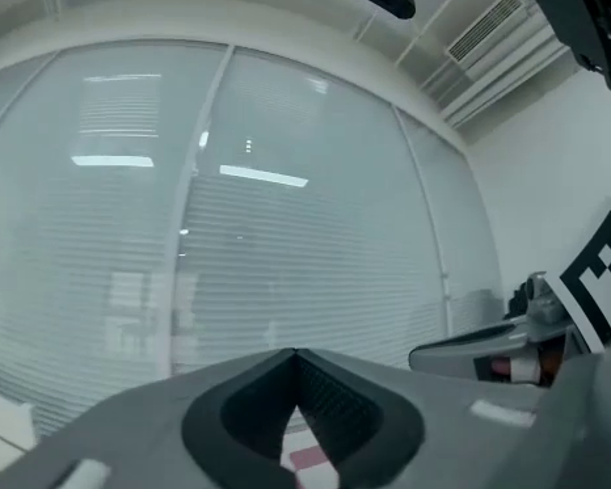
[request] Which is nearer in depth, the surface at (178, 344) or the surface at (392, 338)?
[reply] Out of the surface at (178, 344) and the surface at (392, 338), closest to the camera is the surface at (178, 344).
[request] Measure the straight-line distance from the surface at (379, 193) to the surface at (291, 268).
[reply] The segment joining the surface at (379, 193) and the surface at (291, 268) has a length of 51.4 centimetres.
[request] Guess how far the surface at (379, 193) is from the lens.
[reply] The estimated depth of the surface at (379, 193) from the camera is 79.9 centimetres.
